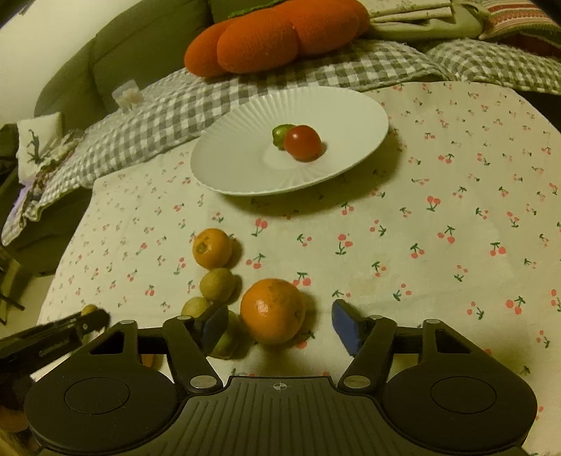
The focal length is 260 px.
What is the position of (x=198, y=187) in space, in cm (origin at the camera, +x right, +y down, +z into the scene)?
(-9.9, -6.7, 29.9)

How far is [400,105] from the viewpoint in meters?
0.288

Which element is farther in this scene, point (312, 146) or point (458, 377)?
point (312, 146)

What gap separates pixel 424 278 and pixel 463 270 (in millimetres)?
31

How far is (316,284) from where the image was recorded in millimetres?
183

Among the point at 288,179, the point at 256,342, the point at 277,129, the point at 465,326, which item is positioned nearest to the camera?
the point at 465,326

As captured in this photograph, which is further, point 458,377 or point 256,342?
point 256,342

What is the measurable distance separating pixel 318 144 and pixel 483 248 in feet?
0.604

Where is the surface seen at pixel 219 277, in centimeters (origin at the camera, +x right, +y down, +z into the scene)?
(-4.5, 2.6, 18.8)

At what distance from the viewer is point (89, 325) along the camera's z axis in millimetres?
190

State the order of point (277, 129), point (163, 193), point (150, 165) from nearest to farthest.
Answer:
point (277, 129)
point (163, 193)
point (150, 165)

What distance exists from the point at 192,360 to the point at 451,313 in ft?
0.496

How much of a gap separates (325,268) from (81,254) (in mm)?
368

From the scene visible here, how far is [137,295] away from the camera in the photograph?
0.233 meters

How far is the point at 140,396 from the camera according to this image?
4.6 centimetres

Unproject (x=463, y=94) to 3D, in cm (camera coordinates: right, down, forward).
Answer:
(25.7, -20.8, 25.9)

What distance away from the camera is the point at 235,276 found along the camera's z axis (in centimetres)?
21.0

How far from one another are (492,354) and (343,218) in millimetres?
155

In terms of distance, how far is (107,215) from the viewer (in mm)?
359

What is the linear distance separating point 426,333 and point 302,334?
10.0cm

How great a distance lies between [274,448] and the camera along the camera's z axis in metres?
0.037

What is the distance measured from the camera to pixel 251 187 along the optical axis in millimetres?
223

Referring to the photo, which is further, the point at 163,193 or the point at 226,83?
the point at 226,83
